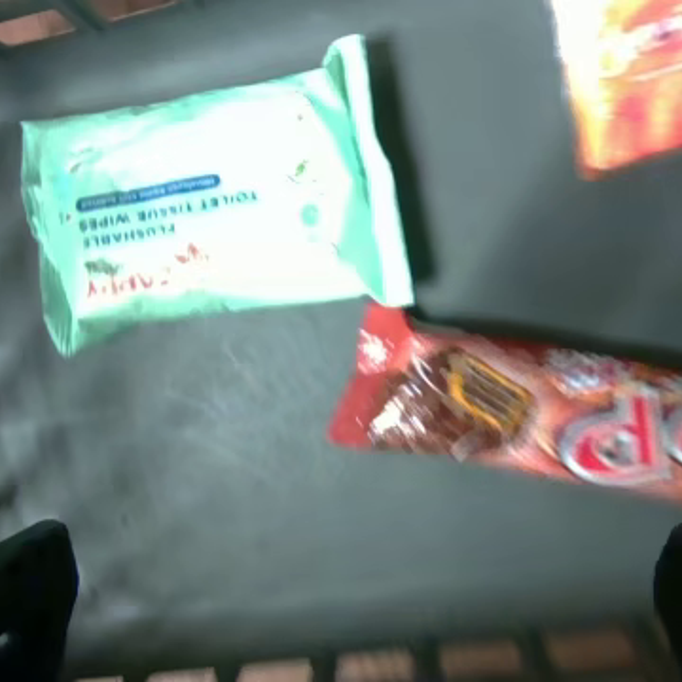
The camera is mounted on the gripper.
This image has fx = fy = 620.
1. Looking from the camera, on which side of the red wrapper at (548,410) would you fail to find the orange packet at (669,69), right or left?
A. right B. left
B
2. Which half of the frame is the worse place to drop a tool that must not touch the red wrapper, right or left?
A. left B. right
B
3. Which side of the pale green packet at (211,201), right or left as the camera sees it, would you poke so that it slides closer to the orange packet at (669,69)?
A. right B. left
B
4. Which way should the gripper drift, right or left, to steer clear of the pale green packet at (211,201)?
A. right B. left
A
